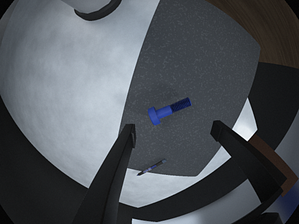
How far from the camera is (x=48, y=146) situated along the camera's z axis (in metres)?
0.236

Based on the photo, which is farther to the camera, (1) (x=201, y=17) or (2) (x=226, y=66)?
(2) (x=226, y=66)

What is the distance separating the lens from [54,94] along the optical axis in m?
0.174

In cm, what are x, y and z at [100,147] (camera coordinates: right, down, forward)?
(-11.4, 8.3, 22.7)

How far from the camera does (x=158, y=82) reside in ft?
0.570

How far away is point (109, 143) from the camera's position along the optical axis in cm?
22.1

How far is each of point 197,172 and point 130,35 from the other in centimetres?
37.6

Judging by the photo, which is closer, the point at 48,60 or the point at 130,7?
the point at 130,7

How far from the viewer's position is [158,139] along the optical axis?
8.55 inches

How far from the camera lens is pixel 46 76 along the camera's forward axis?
0.158m

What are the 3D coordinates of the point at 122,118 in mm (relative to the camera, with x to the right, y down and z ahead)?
(-51, 13, 198)

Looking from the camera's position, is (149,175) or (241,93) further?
(149,175)

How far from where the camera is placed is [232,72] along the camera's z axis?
16.3 centimetres

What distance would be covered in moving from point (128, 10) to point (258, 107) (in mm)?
2104

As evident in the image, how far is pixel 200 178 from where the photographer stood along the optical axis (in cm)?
28.7

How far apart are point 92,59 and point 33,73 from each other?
0.650ft

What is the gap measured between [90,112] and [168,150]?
7.16 inches
